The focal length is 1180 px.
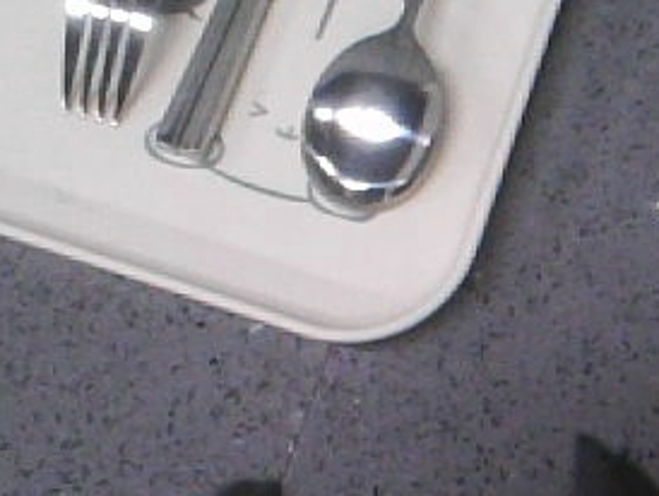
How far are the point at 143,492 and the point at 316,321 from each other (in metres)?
0.061

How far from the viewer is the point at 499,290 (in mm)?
309

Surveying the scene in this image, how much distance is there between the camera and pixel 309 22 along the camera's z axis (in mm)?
336

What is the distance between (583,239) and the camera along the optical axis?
0.310m

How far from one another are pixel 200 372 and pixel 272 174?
0.057 m

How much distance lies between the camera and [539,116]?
1.055 feet

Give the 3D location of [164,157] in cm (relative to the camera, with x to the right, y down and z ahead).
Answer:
(-4.5, -2.5, 32.8)

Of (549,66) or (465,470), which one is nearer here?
(465,470)

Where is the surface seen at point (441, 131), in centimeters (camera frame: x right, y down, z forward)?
(3.1, -3.2, 32.2)

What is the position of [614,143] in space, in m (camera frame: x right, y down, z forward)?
(0.077, -0.028, 0.317)

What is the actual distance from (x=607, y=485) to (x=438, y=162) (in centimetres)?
21.7

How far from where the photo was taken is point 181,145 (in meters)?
0.325

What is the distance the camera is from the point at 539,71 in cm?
32.5

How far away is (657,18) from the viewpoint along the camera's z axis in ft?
1.069

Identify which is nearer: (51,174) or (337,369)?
(337,369)

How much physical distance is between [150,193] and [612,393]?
13.4 cm

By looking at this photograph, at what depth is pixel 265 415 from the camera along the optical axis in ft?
1.009

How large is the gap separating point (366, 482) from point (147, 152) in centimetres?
10.8

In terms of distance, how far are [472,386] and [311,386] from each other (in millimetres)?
42

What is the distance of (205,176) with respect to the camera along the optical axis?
32.5 cm
